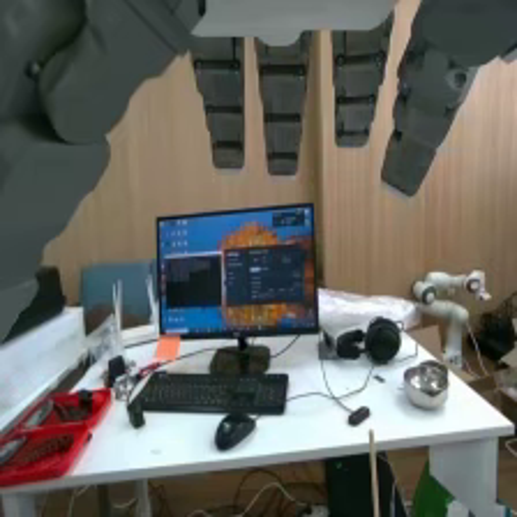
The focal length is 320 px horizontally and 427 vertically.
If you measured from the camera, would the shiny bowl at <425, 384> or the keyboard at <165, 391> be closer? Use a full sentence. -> Looking at the shiny bowl at <425, 384> and the keyboard at <165, 391>, the camera sits closer to the shiny bowl.
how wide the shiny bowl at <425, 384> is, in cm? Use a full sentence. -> Edge to edge, the shiny bowl at <425, 384> spans 11cm.
